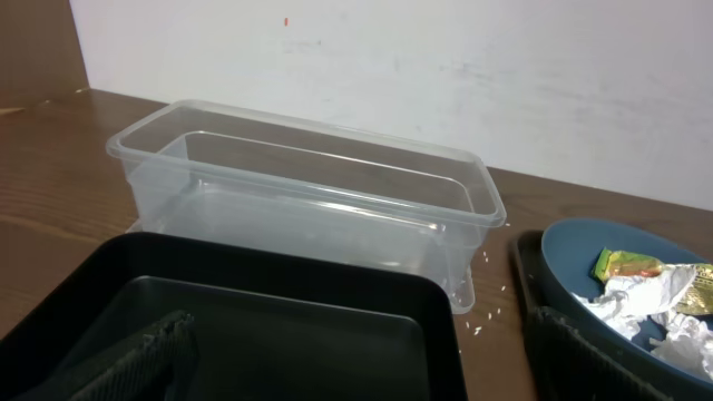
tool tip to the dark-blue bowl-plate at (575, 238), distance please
It's 38.9 centimetres.

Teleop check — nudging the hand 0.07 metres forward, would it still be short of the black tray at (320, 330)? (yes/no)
Yes

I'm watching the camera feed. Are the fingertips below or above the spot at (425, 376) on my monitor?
The fingertips appear above the spot at (425, 376) in the image.

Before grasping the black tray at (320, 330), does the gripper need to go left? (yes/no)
Yes

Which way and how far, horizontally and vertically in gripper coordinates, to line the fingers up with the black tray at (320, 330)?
Move the gripper 3.0 centimetres left and 14.4 centimetres down.

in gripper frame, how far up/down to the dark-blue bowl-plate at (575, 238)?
Move 14.2 centimetres down.

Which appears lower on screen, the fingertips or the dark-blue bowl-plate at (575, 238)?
In the 2D image, the fingertips appear lower than the dark-blue bowl-plate at (575, 238).

